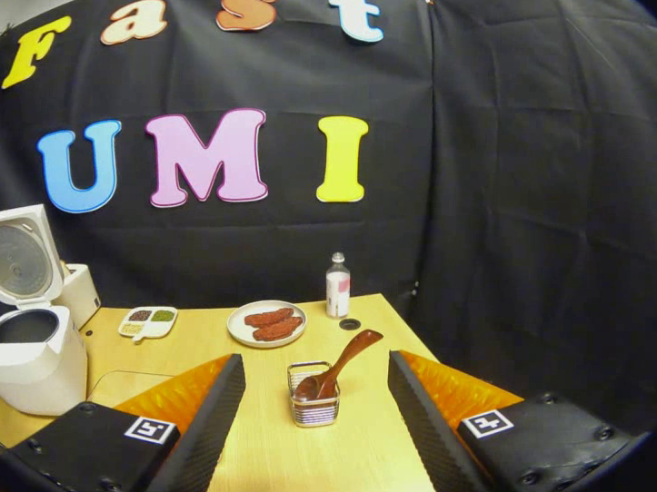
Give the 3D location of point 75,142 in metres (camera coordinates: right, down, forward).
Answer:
(-0.777, -0.349, 0.587)

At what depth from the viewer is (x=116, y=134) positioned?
63.9 cm

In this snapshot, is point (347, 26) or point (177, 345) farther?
point (347, 26)

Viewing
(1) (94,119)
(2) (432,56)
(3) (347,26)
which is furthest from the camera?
(2) (432,56)

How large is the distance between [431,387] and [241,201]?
2.690 ft

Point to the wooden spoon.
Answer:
(335,363)

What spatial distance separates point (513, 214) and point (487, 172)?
0.178m

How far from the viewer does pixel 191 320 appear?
2.336ft

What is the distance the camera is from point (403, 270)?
3.630 ft

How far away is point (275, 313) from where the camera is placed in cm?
74.6

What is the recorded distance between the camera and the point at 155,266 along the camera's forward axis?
2.670ft

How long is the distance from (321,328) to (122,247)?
0.674m

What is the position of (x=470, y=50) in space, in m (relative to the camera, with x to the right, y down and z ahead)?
(0.511, -0.752, 0.699)

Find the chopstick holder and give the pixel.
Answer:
(314, 407)

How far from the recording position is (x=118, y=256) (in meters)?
0.762

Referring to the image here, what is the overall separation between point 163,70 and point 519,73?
3.541 feet

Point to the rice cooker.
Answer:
(30, 349)

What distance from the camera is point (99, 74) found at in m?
0.534

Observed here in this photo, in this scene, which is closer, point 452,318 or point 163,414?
point 163,414

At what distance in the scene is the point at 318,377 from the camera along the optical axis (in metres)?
0.426
